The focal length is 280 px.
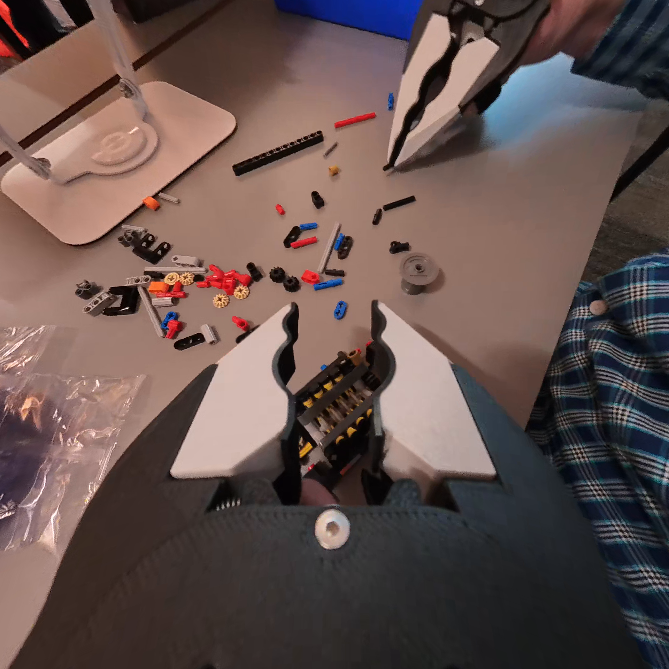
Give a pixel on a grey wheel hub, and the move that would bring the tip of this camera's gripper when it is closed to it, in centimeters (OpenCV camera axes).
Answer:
(418, 271), offset (6.2, -3.1, 5.8)

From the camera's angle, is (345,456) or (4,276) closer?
(345,456)

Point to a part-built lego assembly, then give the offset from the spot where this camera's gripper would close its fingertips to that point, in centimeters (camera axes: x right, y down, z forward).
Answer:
(336, 405), offset (0.1, 6.1, 2.9)

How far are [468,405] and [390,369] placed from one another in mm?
24

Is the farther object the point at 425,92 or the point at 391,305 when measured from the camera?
the point at 425,92

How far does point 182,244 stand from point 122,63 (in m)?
0.221

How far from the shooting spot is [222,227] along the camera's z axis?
267 millimetres

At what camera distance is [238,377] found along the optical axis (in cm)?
8.7

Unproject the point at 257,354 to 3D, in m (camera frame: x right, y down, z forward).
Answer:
(-0.027, 0.007, 0.097)

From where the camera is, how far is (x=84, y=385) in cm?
21.2

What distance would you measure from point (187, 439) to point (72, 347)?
0.237 meters

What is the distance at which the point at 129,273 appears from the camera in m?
0.252

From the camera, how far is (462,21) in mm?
223

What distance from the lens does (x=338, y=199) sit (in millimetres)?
272

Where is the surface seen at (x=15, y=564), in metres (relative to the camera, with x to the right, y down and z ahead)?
(-0.195, 0.141, 0.172)

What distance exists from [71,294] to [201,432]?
27.1cm

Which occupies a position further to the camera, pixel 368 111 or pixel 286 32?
pixel 286 32

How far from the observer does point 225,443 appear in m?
0.068

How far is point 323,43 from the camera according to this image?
0.378m
